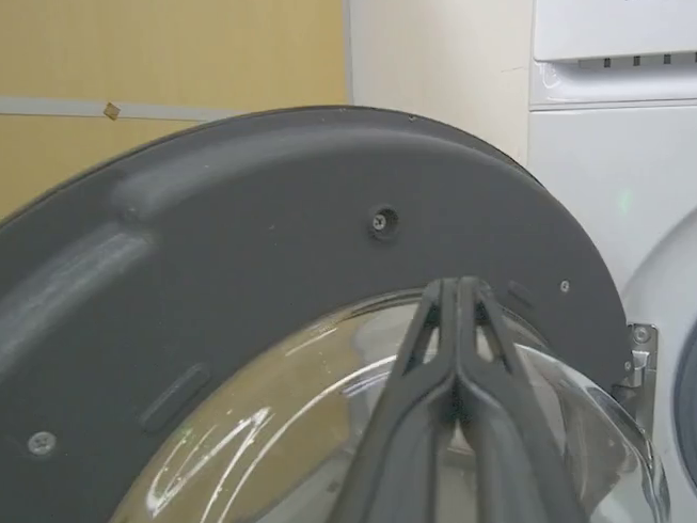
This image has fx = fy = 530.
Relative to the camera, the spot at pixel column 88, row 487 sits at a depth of twenty centimetres.
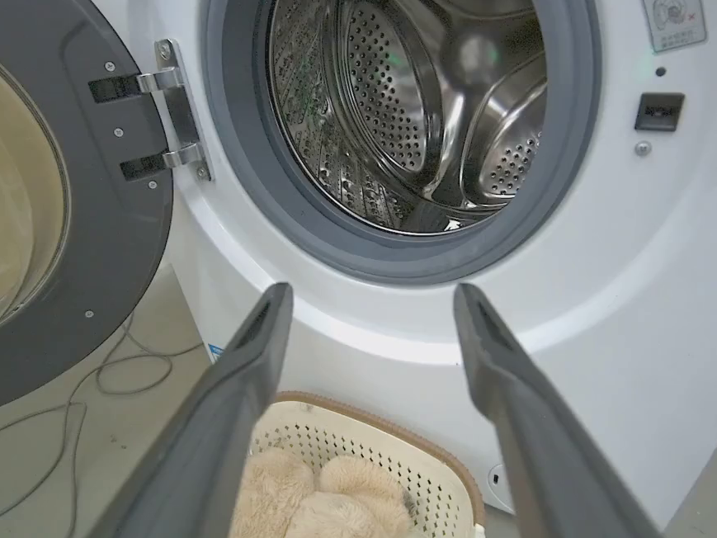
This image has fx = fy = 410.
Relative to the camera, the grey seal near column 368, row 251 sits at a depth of forty-two centimetres.
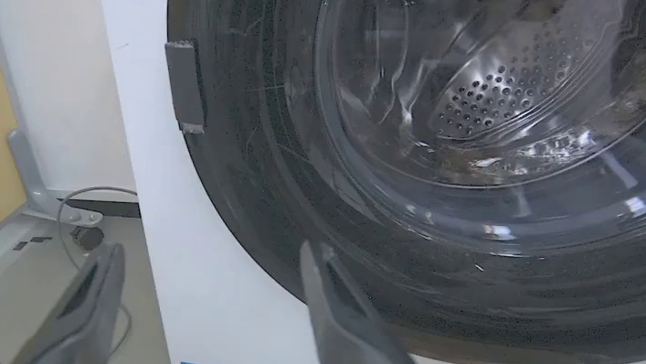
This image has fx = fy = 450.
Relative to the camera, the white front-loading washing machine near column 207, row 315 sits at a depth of forty-four centimetres.
